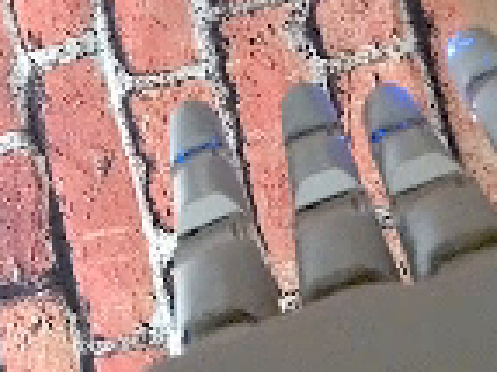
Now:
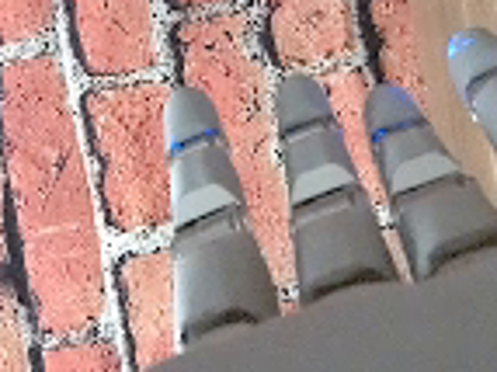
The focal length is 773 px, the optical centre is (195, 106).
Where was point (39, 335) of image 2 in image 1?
[91, 342]
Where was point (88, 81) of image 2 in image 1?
[129, 81]
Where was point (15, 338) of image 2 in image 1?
[66, 346]
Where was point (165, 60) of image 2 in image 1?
[207, 57]
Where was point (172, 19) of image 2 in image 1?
[213, 14]
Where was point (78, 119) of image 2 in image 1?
[121, 121]
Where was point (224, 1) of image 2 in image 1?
out of view
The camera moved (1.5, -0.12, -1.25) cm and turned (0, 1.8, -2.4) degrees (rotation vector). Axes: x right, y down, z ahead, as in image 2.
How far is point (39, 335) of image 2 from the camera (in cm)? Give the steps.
In image 1: (91, 342)
Lens distortion: small, but non-square pixels can throw off triangulation
Depth ≈ 55.1 cm
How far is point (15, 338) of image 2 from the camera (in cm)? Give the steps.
In image 1: (66, 346)
Lens distortion: small, but non-square pixels can throw off triangulation
Depth ≈ 55.2 cm
